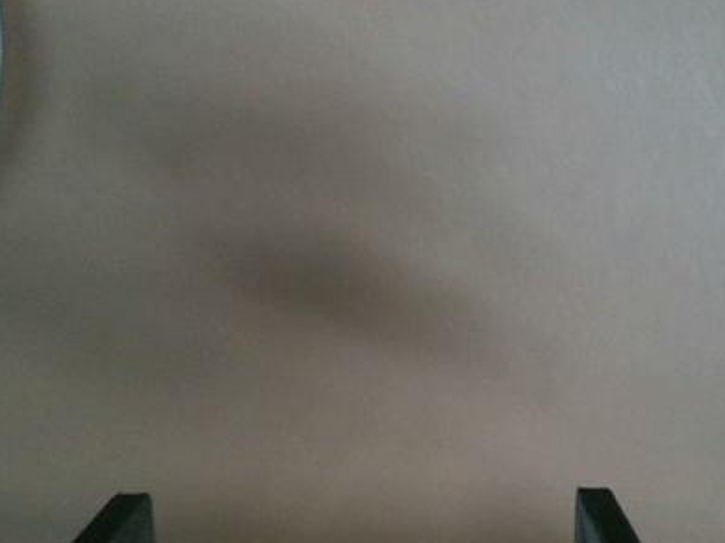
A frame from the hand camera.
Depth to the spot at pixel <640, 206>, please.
~26.1 cm

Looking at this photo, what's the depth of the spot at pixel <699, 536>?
~29.2 cm

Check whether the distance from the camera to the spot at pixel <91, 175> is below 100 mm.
No

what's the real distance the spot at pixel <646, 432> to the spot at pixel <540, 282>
~7.6 cm

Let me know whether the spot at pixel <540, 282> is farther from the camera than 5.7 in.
Yes

